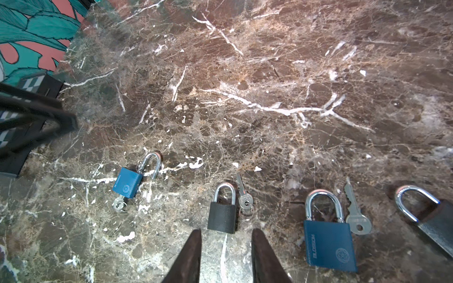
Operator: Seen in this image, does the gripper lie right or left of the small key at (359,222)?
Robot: left
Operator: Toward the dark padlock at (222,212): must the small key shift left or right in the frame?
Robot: left
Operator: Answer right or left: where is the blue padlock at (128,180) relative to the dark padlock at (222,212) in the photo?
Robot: left
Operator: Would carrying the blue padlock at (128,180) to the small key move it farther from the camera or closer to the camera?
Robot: closer
